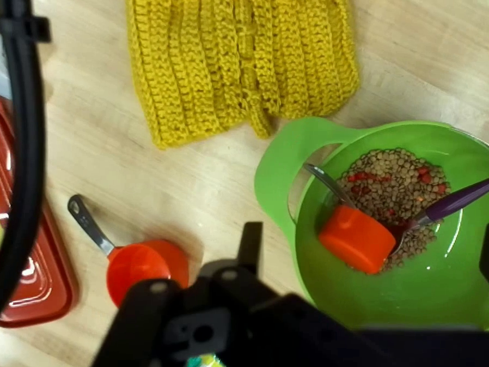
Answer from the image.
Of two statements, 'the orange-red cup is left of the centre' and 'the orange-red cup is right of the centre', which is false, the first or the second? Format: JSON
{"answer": "the first"}

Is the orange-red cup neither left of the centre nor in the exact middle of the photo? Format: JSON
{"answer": "yes"}

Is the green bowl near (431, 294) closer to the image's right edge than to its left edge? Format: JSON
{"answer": "yes"}

